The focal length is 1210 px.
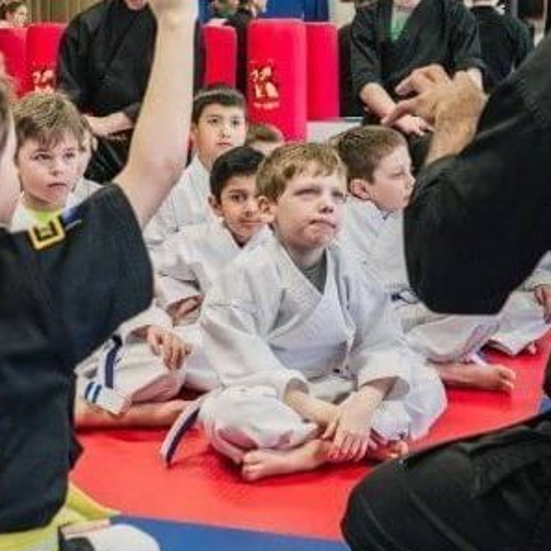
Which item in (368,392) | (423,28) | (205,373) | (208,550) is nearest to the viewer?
(208,550)

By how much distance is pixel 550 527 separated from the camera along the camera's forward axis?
7.43ft

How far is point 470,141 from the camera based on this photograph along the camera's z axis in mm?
2087

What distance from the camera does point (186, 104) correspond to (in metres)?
1.89

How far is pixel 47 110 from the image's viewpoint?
392 cm

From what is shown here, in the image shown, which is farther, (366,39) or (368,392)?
(366,39)

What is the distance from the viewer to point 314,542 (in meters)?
2.87

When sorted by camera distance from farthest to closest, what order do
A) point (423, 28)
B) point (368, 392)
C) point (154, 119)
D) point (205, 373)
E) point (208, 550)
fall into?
point (423, 28) → point (205, 373) → point (368, 392) → point (208, 550) → point (154, 119)

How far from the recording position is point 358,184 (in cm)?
476

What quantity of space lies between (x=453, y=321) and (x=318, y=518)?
1.42m

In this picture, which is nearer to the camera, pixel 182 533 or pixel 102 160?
pixel 182 533

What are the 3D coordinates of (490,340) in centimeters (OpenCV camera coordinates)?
(83, 24, 481)

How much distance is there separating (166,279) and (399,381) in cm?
122

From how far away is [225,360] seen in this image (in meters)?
3.53

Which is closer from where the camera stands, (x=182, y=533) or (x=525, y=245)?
(x=525, y=245)

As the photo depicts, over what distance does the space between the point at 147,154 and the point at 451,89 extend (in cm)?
69

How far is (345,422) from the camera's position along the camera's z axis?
331 cm

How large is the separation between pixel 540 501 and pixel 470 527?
6.1 inches

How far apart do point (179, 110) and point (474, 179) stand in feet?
1.66

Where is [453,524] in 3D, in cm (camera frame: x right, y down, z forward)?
(34, 47, 240)

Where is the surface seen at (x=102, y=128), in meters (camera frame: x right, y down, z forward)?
(-0.80, -0.68, 5.54)

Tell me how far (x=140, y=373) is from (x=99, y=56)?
91.2 inches

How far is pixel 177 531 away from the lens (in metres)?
2.90
